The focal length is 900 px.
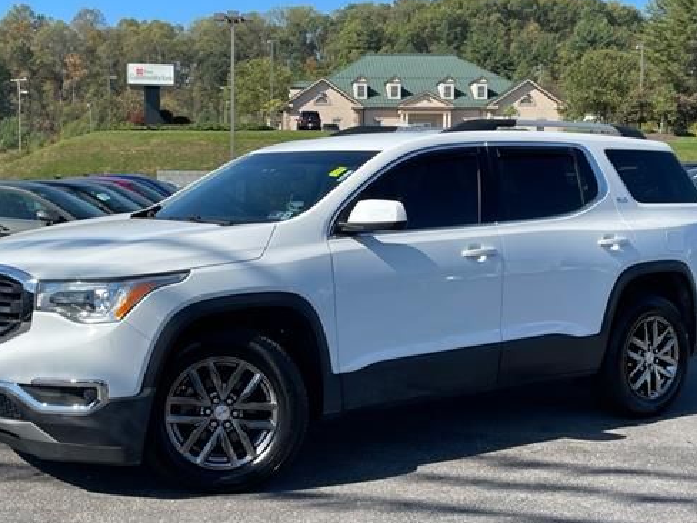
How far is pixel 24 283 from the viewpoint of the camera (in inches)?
163

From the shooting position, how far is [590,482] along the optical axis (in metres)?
4.76

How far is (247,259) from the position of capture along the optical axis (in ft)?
14.4

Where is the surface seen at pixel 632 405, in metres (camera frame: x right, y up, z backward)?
(1.85, -0.94, -5.94)

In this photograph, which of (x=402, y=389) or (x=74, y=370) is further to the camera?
(x=402, y=389)

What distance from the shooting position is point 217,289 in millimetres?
4277

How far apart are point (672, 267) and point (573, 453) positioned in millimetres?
1598

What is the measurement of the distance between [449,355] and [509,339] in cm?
45

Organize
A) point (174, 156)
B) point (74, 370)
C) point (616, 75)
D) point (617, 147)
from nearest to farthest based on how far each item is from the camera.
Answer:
point (74, 370)
point (617, 147)
point (174, 156)
point (616, 75)

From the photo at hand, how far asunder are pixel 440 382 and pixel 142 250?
1828mm

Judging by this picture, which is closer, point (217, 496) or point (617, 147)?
point (217, 496)

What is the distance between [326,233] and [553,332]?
167 cm

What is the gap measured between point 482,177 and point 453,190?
0.78 ft

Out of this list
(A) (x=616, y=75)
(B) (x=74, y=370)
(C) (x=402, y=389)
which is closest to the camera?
(B) (x=74, y=370)

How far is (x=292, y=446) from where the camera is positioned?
454cm

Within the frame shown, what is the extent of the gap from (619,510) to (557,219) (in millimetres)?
1882

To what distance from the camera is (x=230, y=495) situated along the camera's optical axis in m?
4.49

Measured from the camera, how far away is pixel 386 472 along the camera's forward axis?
4.89 meters

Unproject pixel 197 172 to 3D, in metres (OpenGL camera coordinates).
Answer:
(-8.02, 4.75, -47.54)

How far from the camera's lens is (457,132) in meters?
5.46

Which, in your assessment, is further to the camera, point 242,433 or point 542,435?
point 542,435

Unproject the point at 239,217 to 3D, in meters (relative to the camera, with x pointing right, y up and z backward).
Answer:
(-0.60, 0.24, -4.92)

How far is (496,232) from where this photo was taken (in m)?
5.23
